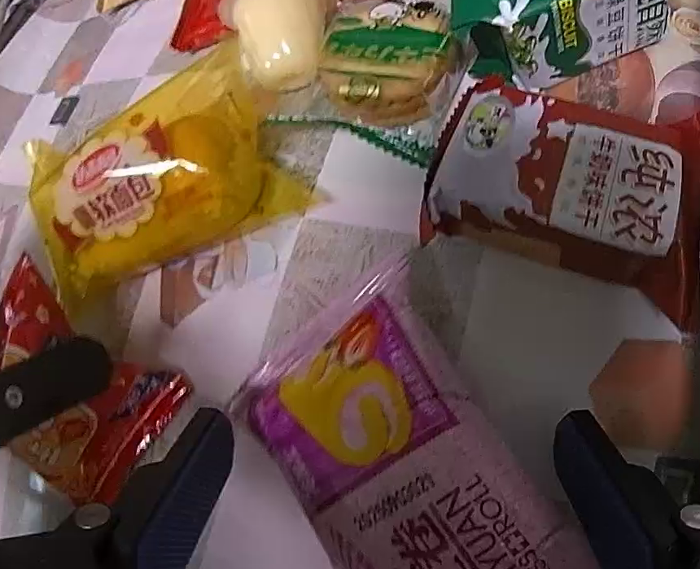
Pixel (113, 155) vs pixel (684, 413): is the first one farther from the camera? Return a boolean.
Answer:
true
Need the closer of pixel (10, 311) and pixel (645, 308) to the camera.
Answer:
pixel (645, 308)
Please report the distance between the lens and pixel (88, 45). Use cm.
Answer:
27.3
Let me know the depth of pixel (351, 199). Use cm.
Answer:
16.4
